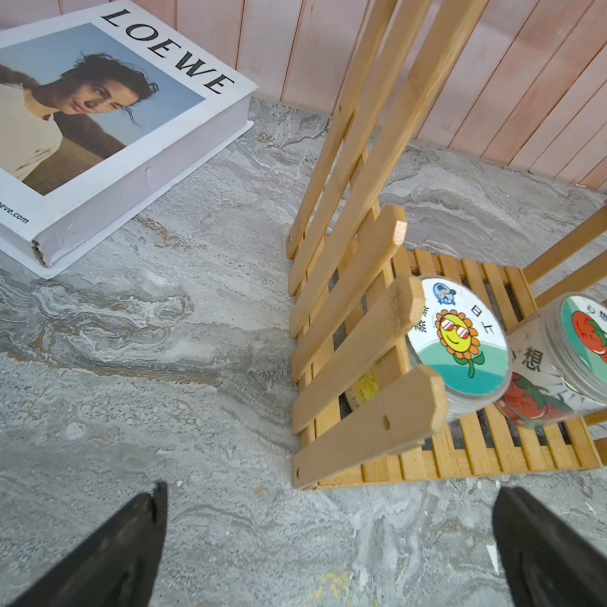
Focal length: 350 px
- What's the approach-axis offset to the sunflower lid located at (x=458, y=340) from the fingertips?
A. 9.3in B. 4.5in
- B.
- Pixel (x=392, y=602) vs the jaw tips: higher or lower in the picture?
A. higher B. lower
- B.
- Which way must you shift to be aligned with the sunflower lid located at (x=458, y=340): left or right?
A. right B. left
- A.
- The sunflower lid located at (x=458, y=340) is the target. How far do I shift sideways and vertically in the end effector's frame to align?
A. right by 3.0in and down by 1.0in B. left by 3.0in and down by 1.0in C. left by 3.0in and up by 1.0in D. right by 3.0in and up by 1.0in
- A.
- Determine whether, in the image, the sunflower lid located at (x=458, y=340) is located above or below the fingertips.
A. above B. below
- A.
